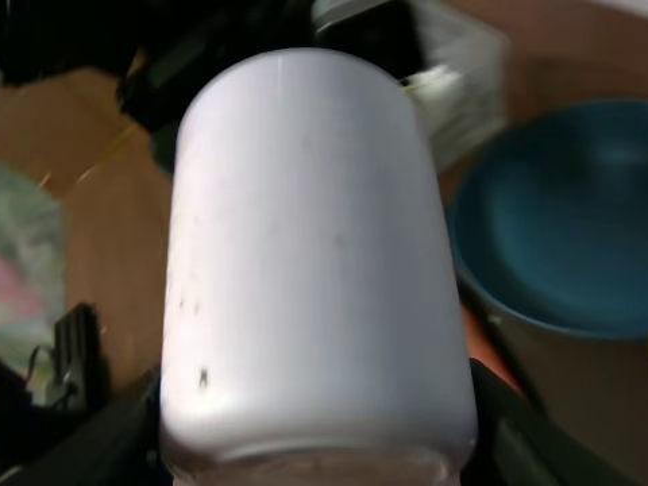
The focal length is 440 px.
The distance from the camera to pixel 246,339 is 75 millimetres.
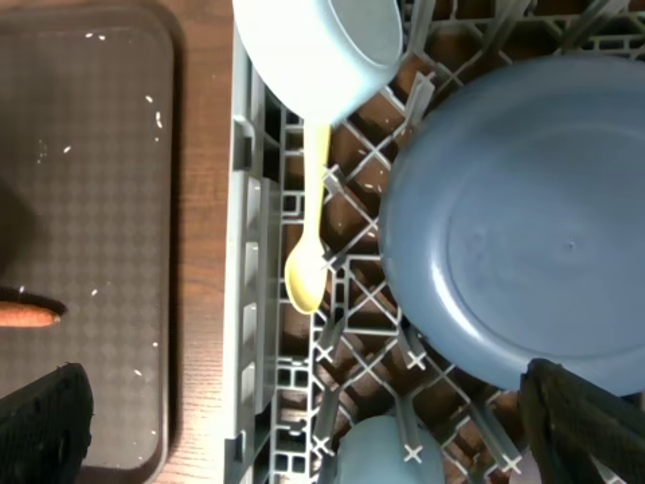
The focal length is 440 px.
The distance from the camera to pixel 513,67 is 239 millimetres.
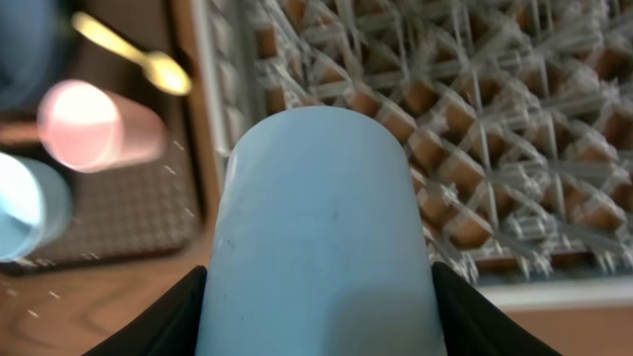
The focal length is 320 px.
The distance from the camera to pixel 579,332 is 300 millimetres.
